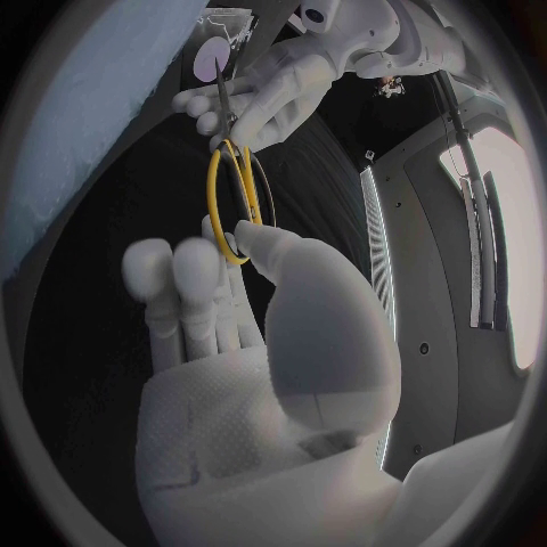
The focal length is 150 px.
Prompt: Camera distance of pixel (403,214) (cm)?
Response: Roughly 136.7 centimetres from the viewpoint.

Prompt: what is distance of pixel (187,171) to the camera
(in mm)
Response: Around 519 millimetres.

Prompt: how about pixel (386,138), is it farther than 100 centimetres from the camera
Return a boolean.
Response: True

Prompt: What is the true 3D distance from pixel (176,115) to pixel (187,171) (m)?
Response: That's roughly 0.314 metres.

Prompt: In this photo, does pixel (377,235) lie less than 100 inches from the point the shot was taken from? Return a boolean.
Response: True

